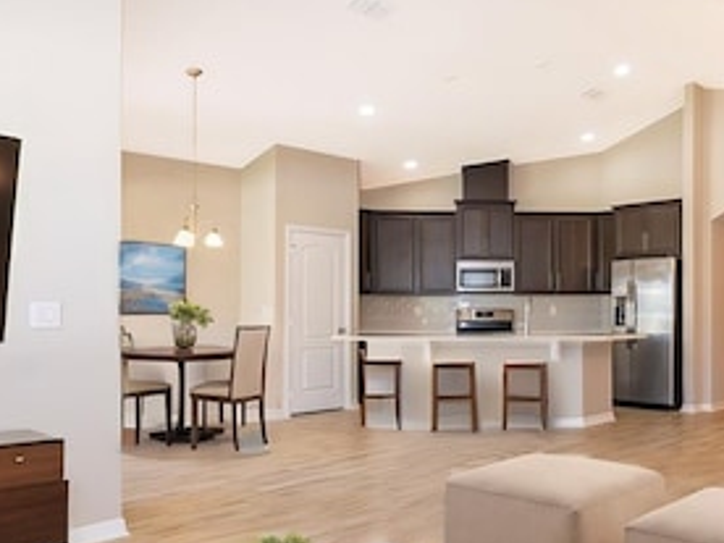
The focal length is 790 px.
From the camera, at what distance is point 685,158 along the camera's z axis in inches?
331

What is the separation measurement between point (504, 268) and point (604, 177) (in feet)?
5.78

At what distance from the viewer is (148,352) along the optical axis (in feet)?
24.5

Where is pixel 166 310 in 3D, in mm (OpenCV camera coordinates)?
(-2057, 444, 8757)

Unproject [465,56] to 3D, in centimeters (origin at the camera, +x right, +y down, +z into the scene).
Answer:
(96, -193, 715)

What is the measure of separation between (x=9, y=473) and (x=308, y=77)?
4.63 metres

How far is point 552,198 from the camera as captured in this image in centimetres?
1034

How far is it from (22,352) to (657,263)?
23.3ft

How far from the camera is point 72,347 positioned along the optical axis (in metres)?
4.13

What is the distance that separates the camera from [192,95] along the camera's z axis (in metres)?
7.51

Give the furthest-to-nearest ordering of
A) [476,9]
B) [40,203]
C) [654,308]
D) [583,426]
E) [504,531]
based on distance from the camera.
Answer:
[654,308]
[583,426]
[476,9]
[40,203]
[504,531]

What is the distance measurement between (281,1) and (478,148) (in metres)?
4.54

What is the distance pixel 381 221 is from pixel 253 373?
364 centimetres

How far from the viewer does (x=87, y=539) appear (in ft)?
13.4

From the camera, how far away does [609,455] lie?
612cm

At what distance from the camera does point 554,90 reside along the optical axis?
8147 mm

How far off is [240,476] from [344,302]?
4008 millimetres

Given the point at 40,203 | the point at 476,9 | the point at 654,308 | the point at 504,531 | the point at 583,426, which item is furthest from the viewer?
the point at 654,308

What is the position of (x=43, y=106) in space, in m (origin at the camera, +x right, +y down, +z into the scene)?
(-1.52, -0.79, 4.08)

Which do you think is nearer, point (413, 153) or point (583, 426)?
point (583, 426)

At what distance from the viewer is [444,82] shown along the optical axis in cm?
774

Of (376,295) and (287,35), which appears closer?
(287,35)

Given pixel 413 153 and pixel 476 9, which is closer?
pixel 476 9
